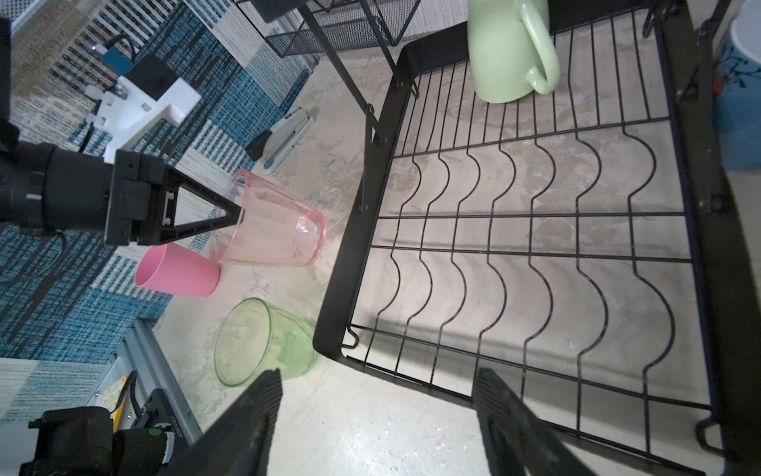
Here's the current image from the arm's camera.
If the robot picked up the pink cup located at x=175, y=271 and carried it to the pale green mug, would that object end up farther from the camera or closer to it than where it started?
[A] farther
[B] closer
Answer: [B] closer
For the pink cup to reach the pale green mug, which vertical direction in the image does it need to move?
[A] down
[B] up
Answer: [B] up
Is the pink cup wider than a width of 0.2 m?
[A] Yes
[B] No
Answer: [B] No
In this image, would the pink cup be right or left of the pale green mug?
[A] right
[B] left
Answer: [B] left
